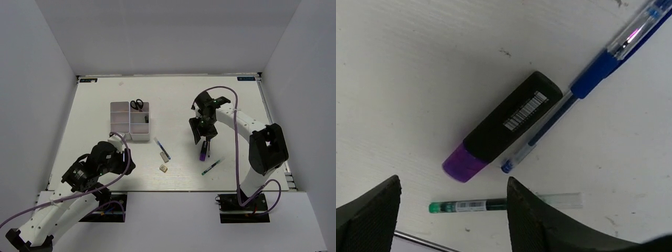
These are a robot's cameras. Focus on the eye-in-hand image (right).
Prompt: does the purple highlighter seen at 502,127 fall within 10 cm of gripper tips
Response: Yes

